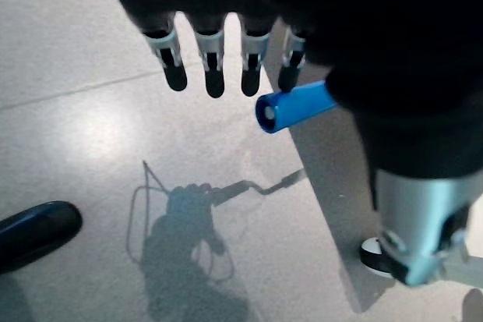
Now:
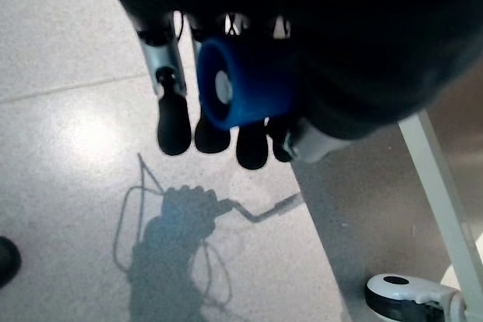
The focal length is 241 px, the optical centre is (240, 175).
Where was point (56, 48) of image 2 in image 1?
[99, 51]
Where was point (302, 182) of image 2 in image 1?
[305, 159]
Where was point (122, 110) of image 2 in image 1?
[154, 101]
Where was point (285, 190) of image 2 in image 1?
[290, 166]
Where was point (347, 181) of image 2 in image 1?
[344, 158]
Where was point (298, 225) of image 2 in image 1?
[302, 196]
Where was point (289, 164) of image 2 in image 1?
[293, 144]
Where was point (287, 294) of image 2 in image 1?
[293, 252]
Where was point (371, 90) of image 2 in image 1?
on the gripper
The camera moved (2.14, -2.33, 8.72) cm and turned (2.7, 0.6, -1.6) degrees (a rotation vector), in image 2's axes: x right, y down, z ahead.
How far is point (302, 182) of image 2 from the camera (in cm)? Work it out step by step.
Match in image 1: (305, 159)
Lens distortion: small
Corrected for the turn = (305, 159) rotated by (-2.7, -0.6, 1.6) degrees = (302, 172)
Disparity in y = 172 - 182 = -10 px
Pixels from centre = 172 - 175 = -3 px
Depth = (focal length * move down - pixels from centre * move ahead) / disparity = (241 * (-2.33) - (-3) * 8.72) / (-10) = (-561.53 - (-26.16)) / (-10) = -535.37 / (-10) = 53.5 cm
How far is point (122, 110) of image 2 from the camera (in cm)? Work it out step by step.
Match in image 1: (154, 101)
Lens distortion: small
Corrected for the turn = (154, 101) rotated by (-2.7, -0.6, 1.6) degrees = (154, 111)
Disparity in x = 154 - 122 = 32 px
Pixels from centre = 154 - 240 = -86 px
Depth = (focal length * move right - pixels from centre * move ahead) / disparity = (241 * 2.14 - (-86) * 8.72) / 32 = (515.74 - (-749.92)) / 32 = 1265.66 / 32 = 39.6 cm
